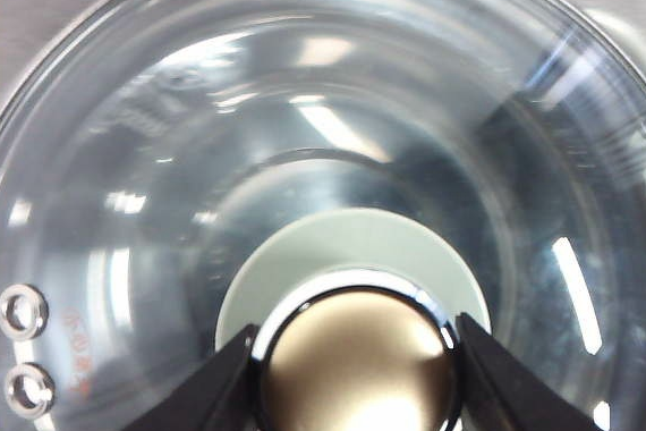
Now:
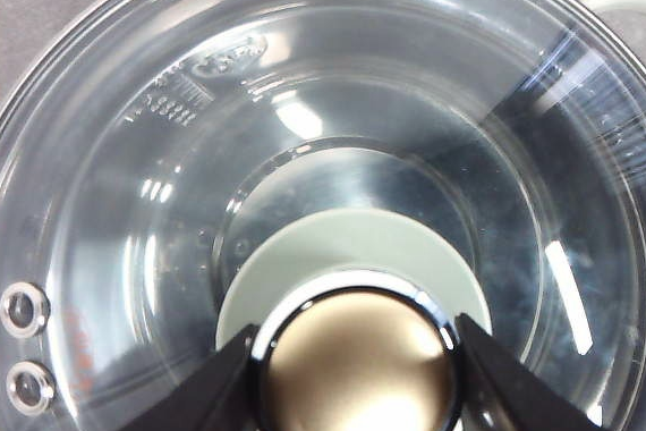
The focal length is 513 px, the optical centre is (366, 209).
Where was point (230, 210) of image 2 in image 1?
[204, 220]
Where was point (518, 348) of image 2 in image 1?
hidden
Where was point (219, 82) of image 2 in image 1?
[189, 94]
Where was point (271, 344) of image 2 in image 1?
moved
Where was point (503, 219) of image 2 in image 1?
[470, 227]
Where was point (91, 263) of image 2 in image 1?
[57, 278]
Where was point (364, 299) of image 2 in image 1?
moved
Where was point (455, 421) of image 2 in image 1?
on the gripper
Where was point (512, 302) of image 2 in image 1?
hidden
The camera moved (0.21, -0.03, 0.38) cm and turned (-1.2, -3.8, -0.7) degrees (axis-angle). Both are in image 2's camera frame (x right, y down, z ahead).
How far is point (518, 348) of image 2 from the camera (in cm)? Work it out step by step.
Same point in image 1: hidden, so can't triangulate
Depth ≈ 25.6 cm
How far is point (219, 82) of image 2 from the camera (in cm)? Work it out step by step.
Same point in image 1: (189, 94)
Lens distortion: small
With the camera's turn undone = (189, 94) rotated by (1.2, 3.8, 0.7) degrees = (227, 83)
Shift in x = 227 − 219 = 8 px, too small to triangulate
Depth ≈ 20.1 cm
